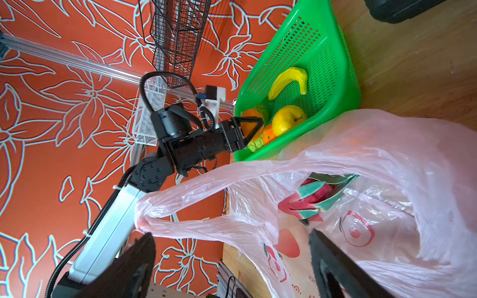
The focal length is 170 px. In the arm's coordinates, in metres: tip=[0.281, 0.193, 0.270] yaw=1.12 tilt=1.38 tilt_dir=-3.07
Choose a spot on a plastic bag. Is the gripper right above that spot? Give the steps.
Plastic bag: pixel (416, 154)
Spot straight below the gripper: (417, 243)
Error right in the picture ≈ 0.043 m
Error up in the picture ≈ 0.058 m
Picture right, in the arm's axes = (cos(yaw), sin(yaw)) = (cos(1.12), sin(1.12)) = (0.436, 0.900)
Picture up, in the arm's axes = (-sin(yaw), cos(yaw)) = (-0.900, 0.436)
Move = error right * picture right + error up * picture up = 0.043 * (0.436, 0.900) + 0.058 * (-0.900, 0.436) = (-0.033, 0.064) m
Goal = tip + move = (0.281, 0.193) + (-0.033, 0.064) = (0.248, 0.257) m
Distance to move = sqrt((-0.033)^2 + 0.064^2) = 0.072 m
Lined up (within 0.02 m)? 0.072 >= 0.02, so no
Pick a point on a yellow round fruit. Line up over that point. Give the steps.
Yellow round fruit: pixel (290, 116)
Spot straight below the gripper: (417, 243)
Error right in the picture ≈ -0.110 m
Error up in the picture ≈ 0.229 m
Picture right, in the arm's axes = (cos(yaw), sin(yaw)) = (cos(1.12), sin(1.12)) = (0.436, 0.900)
Picture up, in the arm's axes = (-sin(yaw), cos(yaw)) = (-0.900, 0.436)
Move = error right * picture right + error up * picture up = -0.110 * (0.436, 0.900) + 0.229 * (-0.900, 0.436) = (-0.254, 0.001) m
Goal = tip + move = (0.281, 0.193) + (-0.254, 0.001) = (0.027, 0.194) m
Distance to move = sqrt((-0.254)^2 + 0.001^2) = 0.254 m
Lined up already (within 0.02 m)? 0.254 >= 0.02, so no
